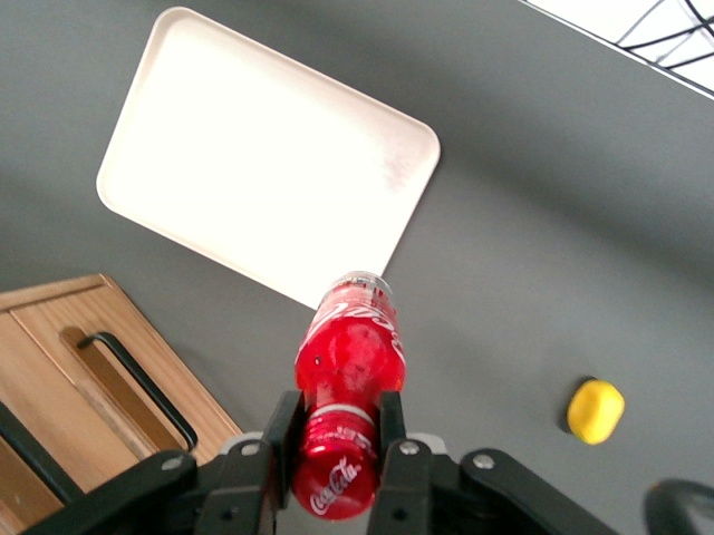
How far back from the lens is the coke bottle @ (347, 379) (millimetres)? 154 millimeters
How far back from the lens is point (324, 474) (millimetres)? 119 millimeters
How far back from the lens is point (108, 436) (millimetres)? 402 millimeters
